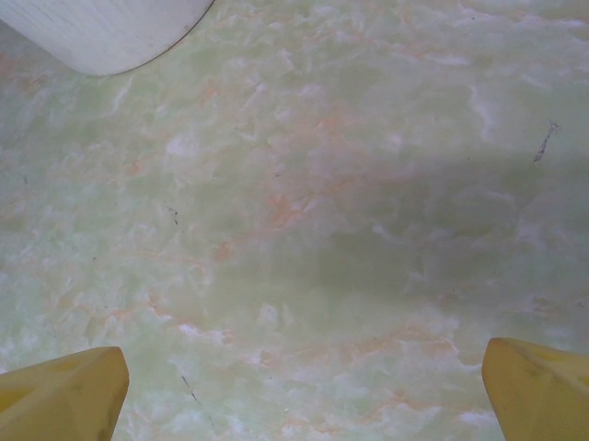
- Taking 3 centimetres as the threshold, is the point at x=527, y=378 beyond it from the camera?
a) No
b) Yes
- b
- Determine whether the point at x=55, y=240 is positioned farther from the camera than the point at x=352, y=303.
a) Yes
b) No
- a
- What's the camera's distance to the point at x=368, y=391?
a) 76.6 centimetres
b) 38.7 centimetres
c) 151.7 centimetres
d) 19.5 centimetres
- d
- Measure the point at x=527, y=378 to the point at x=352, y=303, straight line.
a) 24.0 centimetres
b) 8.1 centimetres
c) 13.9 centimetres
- c
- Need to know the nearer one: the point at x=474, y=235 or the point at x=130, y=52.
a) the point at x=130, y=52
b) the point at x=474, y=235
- b
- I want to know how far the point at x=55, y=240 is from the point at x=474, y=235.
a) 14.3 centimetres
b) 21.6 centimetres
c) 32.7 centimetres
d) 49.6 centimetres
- c
